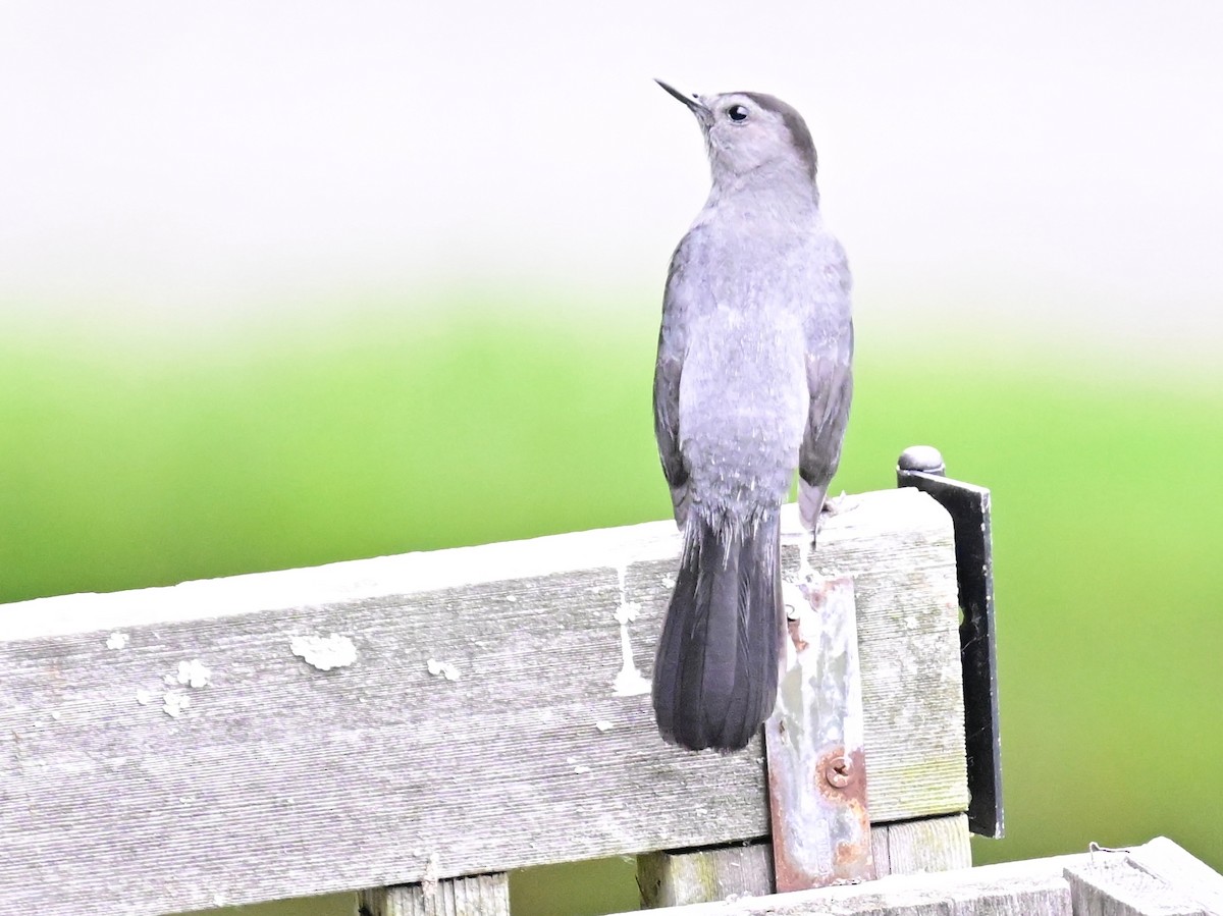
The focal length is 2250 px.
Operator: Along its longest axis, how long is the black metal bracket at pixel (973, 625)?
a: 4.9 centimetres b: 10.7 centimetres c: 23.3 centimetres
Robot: b
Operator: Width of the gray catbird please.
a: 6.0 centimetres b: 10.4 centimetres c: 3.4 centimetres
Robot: a
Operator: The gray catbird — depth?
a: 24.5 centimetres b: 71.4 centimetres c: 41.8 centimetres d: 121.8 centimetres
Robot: b
